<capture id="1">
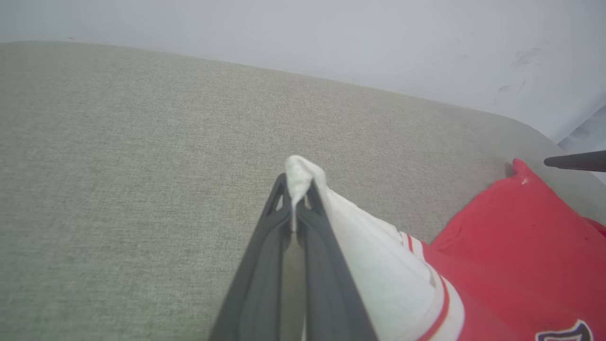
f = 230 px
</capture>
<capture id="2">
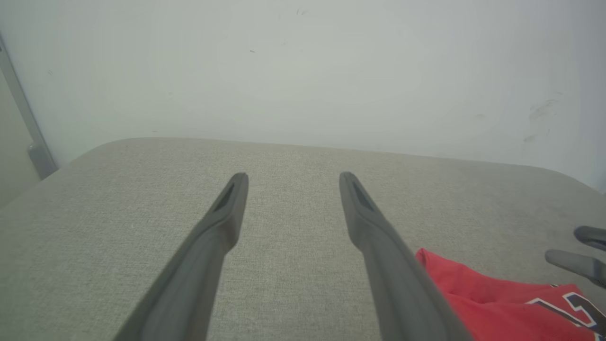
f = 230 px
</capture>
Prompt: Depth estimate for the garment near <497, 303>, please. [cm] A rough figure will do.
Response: about 19 cm

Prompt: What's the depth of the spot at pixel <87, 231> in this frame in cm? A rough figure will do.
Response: about 25 cm

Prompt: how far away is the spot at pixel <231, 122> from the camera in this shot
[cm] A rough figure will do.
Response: about 65 cm

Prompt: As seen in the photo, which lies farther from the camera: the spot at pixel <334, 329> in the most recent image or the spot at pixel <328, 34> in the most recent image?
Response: the spot at pixel <328, 34> in the most recent image

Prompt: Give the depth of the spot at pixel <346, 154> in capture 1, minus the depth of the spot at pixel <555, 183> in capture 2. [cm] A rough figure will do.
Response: -20 cm

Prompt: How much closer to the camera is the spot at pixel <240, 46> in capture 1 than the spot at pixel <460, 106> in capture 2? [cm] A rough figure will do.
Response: 13 cm

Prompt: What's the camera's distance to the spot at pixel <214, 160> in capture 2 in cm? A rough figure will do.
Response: about 40 cm

